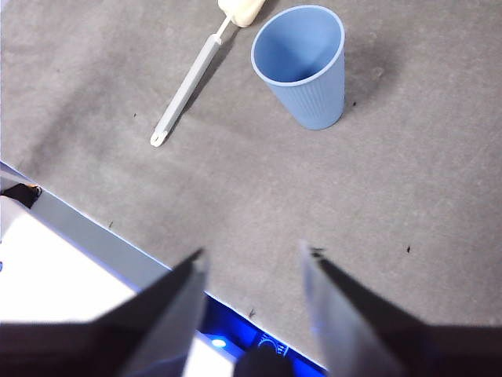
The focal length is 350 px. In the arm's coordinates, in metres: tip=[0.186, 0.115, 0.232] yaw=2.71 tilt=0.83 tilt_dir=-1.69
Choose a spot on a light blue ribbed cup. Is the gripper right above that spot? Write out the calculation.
Light blue ribbed cup: at (296, 51)
Spot straight below the gripper: (329, 308)
Offset right in the picture ≈ -0.010 m
Offset up in the picture ≈ 0.248 m
Picture right, in the arm's axes = (cos(yaw), sin(yaw)) = (cos(2.71), sin(2.71)) = (-0.908, 0.418)
Picture up, in the arm's axes = (-sin(yaw), cos(yaw)) = (-0.418, -0.908)
Move = offset right × picture right + offset up × picture up = -0.010 × (-0.908, 0.418) + 0.248 × (-0.418, -0.908) = (-0.095, -0.229) m
Target = tip + move = (0.186, 0.115) + (-0.095, -0.229) = (0.091, -0.114) m
Length of the move = √((-0.095)² + (-0.229)²) = 0.248 m
Lined up (within 0.02 m)? 0.248 ≥ 0.02, so no
